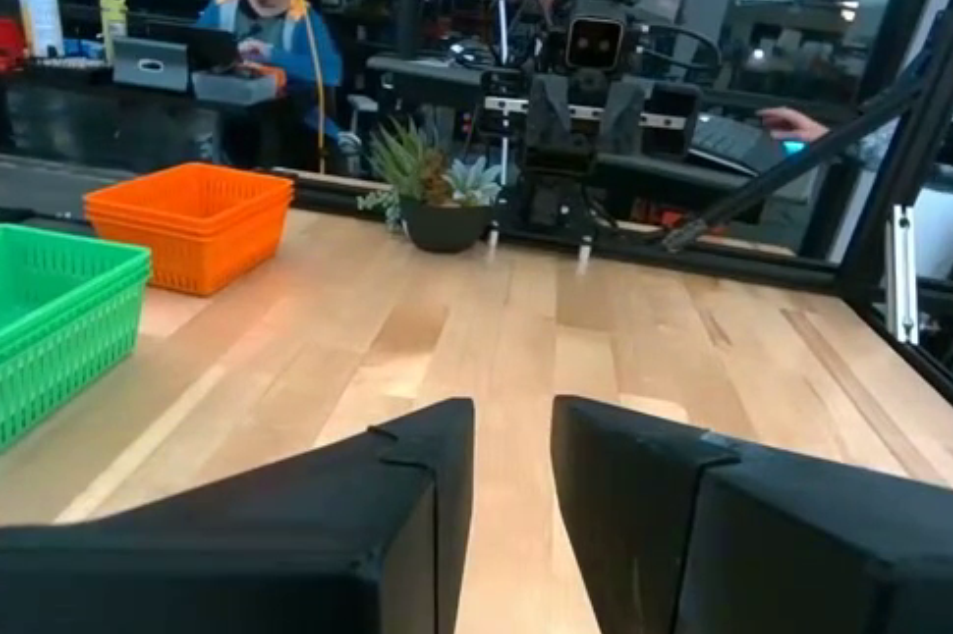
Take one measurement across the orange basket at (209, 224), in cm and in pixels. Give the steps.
True size ~ 17.1 cm
Edge pixels: (85, 207), (278, 244)
Size in the image = sqrt((278 - 85)**2 + (244 - 207)**2) = 197 px
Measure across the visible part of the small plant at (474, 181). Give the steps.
True size ~ 5.4 cm
Edge pixels: (447, 181), (498, 181)
Size in the image = 498 - 447 = 51 px
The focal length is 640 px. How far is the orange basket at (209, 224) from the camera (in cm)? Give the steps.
Distance from the camera = focal length * true size / size in the image = 640 * 17.1 / 197 = 55.6 cm
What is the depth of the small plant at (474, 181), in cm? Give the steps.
Distance from the camera = focal length * true size / size in the image = 640 * 5.4 / 51 = 67.8 cm
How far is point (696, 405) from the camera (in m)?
0.481
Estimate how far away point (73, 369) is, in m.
0.379
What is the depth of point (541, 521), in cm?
34.7
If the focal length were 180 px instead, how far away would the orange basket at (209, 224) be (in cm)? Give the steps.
Distance from the camera = focal length * true size / size in the image = 180 * 17.1 / 197 = 15.6 cm
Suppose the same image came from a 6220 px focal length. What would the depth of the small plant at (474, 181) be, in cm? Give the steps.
Distance from the camera = focal length * true size / size in the image = 6220 * 5.4 / 51 = 658.6 cm
